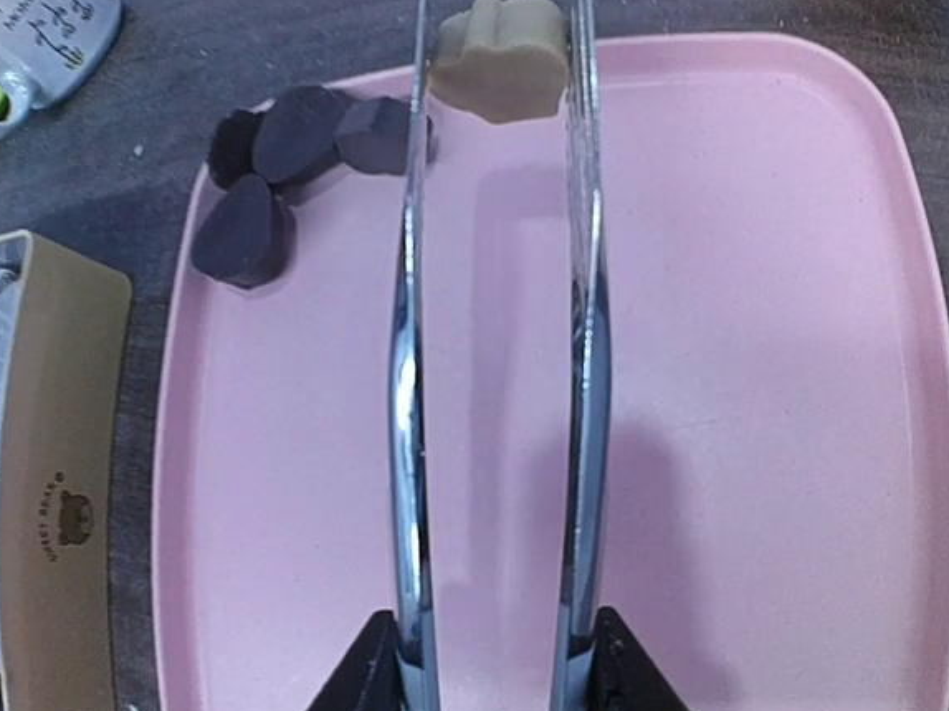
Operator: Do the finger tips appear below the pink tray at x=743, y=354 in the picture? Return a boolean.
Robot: True.
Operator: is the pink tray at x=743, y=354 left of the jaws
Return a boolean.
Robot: False
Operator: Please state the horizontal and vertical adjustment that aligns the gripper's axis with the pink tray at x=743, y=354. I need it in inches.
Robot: Right: 2.4in and up: 1.2in.
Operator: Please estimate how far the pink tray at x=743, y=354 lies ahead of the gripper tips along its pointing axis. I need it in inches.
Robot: ~2.1in.
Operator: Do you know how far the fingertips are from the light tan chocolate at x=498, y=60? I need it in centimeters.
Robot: ~10.8cm.
